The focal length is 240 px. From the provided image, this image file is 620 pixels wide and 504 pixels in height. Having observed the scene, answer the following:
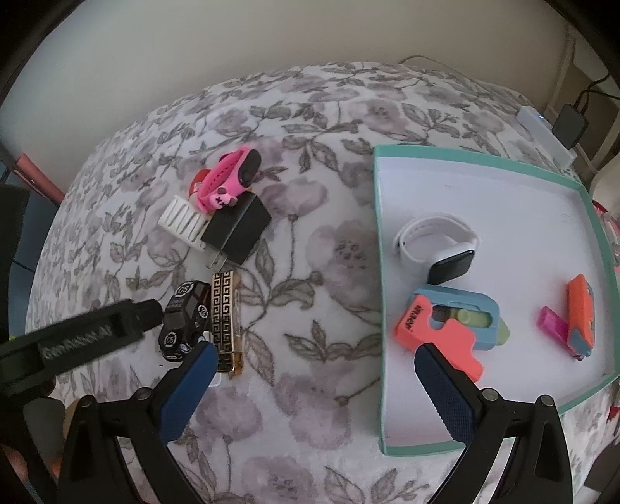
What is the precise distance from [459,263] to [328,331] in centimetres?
10.1

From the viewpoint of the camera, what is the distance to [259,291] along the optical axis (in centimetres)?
18.4

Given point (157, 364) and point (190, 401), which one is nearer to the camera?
point (190, 401)

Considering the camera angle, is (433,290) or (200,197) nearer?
(433,290)

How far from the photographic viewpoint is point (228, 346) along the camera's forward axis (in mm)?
158

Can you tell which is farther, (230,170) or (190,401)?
(230,170)

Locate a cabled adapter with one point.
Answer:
[570, 124]

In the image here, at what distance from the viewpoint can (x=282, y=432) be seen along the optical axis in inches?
5.64

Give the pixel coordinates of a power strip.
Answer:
(543, 132)

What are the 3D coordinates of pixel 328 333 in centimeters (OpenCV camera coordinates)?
(1.0, 4.2, 16.4)

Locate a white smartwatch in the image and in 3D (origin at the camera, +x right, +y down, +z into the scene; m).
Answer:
(438, 240), at (0.098, -0.026, 0.169)

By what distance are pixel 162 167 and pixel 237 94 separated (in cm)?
18.4

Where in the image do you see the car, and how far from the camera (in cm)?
[186,318], 14.4 cm

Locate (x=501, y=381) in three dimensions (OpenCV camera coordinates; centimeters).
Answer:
(13.9, 8.1, 12.3)

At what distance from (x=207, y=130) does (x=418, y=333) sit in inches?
14.50

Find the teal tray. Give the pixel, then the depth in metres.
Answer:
(484, 202), 0.172 metres

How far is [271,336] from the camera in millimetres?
170

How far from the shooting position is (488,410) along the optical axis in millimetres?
52

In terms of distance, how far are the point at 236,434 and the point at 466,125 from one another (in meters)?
0.406

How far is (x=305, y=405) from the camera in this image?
0.488 feet

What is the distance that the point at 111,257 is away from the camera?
237mm

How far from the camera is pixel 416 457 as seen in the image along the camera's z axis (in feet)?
0.392
